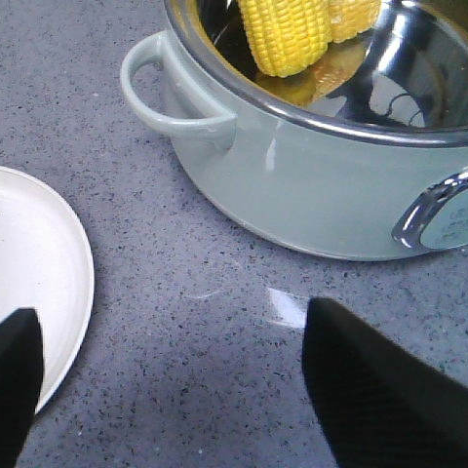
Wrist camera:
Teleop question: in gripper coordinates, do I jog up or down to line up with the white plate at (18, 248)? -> down
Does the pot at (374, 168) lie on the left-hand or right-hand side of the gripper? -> right
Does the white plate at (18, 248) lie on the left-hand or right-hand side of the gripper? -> left
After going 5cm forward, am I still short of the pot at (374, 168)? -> yep
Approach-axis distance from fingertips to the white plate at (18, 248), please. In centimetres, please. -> 20.1cm
